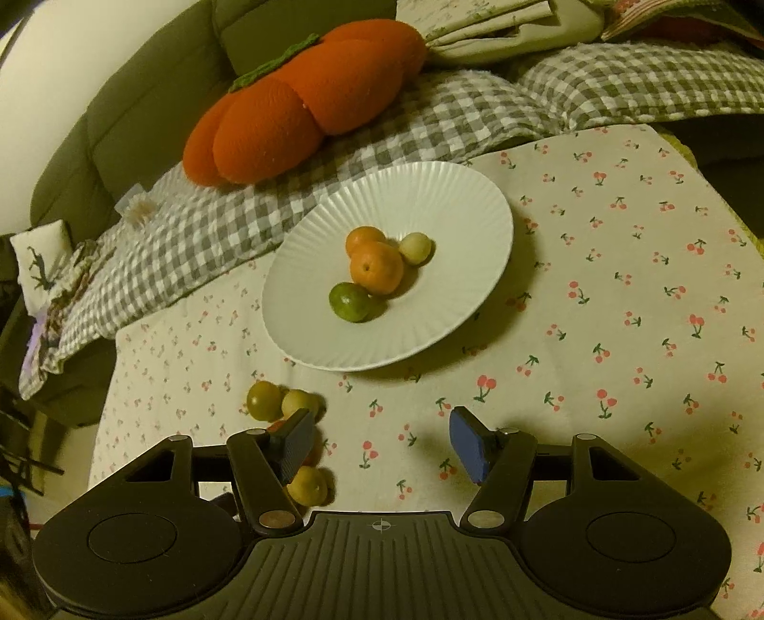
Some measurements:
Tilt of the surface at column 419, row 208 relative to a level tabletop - 29°
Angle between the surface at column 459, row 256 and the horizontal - 27°
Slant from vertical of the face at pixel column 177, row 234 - 70°
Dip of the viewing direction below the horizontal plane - 47°
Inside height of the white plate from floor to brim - 0.035 m
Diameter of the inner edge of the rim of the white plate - 0.199 m
